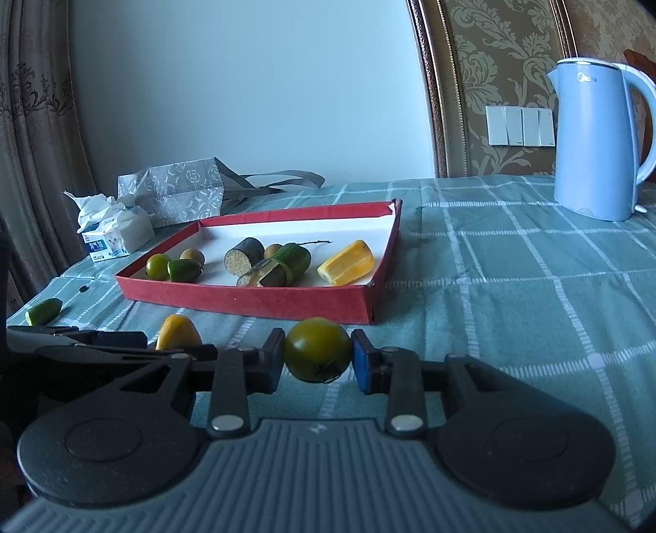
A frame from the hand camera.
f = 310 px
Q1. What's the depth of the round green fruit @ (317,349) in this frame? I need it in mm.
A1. 120

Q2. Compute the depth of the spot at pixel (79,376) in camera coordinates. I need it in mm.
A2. 103

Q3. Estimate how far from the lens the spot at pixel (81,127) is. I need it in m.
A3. 0.901

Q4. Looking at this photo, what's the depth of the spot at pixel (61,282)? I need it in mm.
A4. 450

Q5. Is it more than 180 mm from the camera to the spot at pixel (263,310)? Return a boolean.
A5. True

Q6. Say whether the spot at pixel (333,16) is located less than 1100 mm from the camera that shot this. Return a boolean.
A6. True

